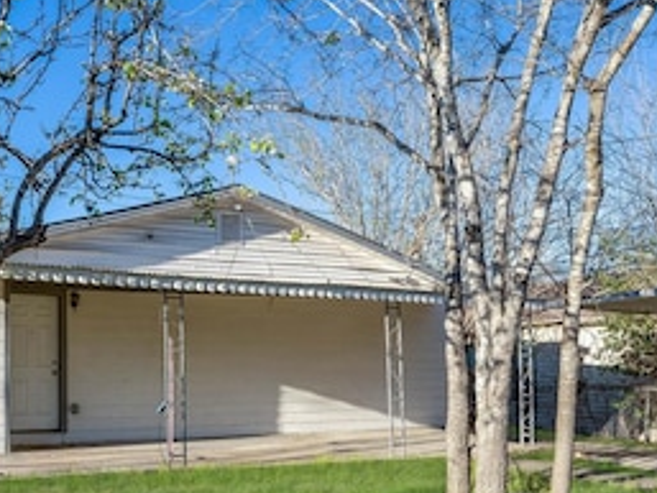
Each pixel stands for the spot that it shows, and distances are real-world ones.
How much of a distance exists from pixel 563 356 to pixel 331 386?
7572 mm

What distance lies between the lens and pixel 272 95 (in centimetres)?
777

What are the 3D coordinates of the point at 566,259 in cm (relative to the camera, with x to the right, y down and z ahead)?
(398, 29, 1452)

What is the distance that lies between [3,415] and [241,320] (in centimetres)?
435

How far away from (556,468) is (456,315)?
160cm

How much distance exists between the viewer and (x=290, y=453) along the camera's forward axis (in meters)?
11.5

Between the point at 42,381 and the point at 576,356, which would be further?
the point at 42,381

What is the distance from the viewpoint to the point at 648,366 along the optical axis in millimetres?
15357

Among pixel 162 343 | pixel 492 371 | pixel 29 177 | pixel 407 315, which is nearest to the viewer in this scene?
pixel 29 177

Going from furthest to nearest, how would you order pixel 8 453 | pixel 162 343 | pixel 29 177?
pixel 162 343
pixel 8 453
pixel 29 177

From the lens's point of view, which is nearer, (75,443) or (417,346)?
(75,443)

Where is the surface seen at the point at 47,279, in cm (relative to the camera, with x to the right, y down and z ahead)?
(-342, 40, 957)

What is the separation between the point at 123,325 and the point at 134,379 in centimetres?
86

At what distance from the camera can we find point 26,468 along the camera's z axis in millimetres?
9282

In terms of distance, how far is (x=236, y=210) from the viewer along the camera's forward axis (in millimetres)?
12670

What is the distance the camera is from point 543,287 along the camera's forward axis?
1600 centimetres

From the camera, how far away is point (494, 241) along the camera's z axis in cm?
812

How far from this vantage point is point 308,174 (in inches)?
837

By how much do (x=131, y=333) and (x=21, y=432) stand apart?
7.43 feet

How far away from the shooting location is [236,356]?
13462mm

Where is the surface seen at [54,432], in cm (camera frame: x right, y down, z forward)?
(-415, 282, 1172)

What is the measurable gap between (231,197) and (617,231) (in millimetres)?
6688

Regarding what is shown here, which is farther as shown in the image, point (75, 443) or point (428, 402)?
point (428, 402)
